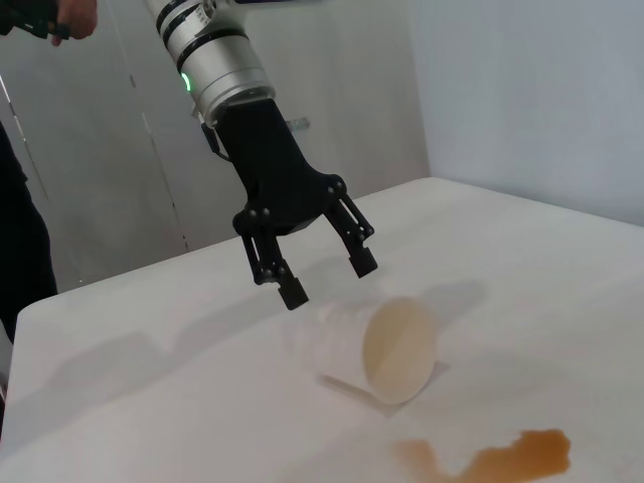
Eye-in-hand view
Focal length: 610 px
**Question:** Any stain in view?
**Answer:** Yes.

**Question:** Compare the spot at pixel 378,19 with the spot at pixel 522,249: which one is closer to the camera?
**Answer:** The spot at pixel 522,249.

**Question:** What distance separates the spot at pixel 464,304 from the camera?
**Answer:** 51.7 centimetres.

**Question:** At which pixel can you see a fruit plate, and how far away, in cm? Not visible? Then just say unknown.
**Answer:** unknown

